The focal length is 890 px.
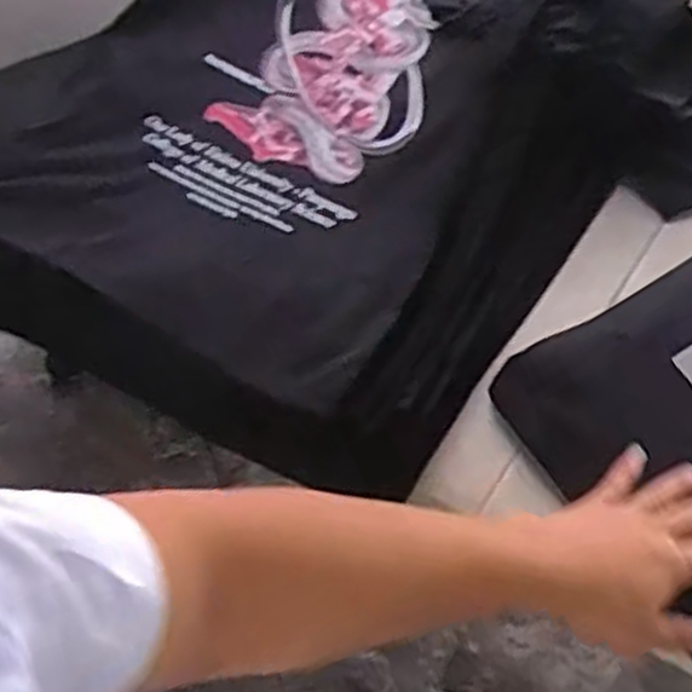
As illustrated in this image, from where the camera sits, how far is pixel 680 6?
3.111 ft

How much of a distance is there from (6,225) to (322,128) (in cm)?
33.3

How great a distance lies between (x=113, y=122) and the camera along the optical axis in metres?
0.970

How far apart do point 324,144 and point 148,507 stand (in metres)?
0.581

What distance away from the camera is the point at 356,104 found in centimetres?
95.4

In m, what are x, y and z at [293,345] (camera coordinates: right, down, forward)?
(-0.044, -0.003, 0.755)

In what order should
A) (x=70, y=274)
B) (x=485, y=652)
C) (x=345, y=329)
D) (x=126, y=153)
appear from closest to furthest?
1. (x=345, y=329)
2. (x=70, y=274)
3. (x=126, y=153)
4. (x=485, y=652)

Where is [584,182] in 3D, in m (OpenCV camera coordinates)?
(0.237, -0.163, 0.857)

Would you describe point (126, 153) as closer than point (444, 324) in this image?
No

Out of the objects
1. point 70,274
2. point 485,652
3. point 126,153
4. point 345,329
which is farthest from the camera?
point 485,652

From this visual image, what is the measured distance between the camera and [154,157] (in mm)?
935

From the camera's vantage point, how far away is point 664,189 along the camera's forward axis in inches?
35.36

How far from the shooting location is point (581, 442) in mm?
769

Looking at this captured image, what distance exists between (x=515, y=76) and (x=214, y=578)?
59.8 centimetres

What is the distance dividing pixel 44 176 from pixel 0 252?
0.088m

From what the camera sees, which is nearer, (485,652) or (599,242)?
(599,242)

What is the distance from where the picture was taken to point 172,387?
799 millimetres

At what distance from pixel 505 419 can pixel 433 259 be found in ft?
0.509

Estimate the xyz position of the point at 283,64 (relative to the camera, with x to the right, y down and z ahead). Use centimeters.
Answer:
(-7.2, -32.2, 99.2)

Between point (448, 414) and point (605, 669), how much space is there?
2.713 feet

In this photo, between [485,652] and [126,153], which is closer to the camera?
[126,153]

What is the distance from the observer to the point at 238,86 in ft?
3.229

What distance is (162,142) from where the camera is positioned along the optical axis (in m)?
0.951
